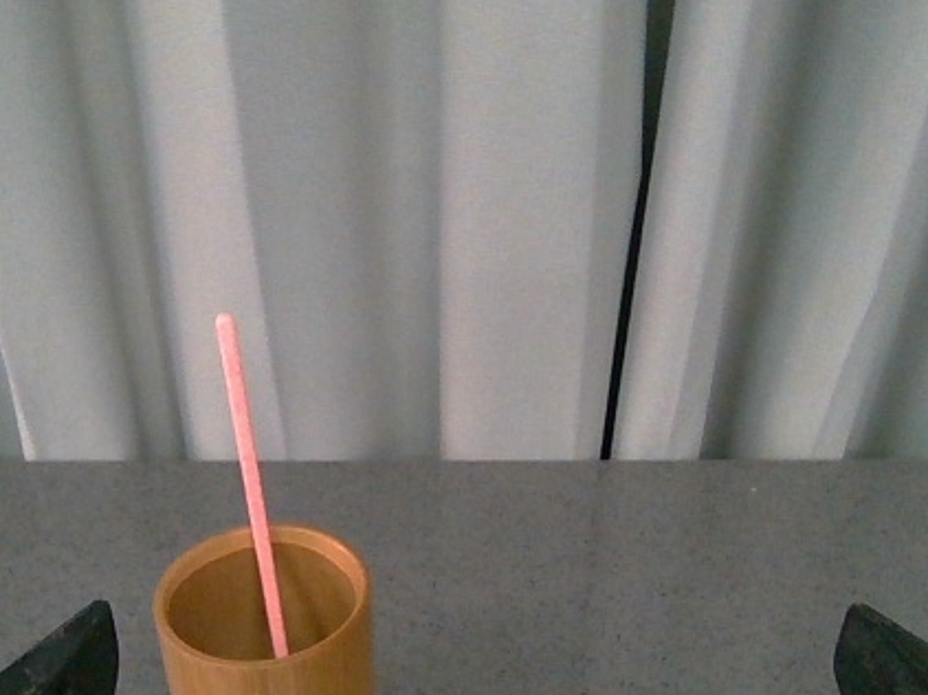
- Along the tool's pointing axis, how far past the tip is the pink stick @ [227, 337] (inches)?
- Roughly 9.7 in
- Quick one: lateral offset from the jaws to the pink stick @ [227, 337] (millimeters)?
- Left: 73 mm
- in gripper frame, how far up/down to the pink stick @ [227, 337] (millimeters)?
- Down: 73 mm
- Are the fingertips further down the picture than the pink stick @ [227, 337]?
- Yes
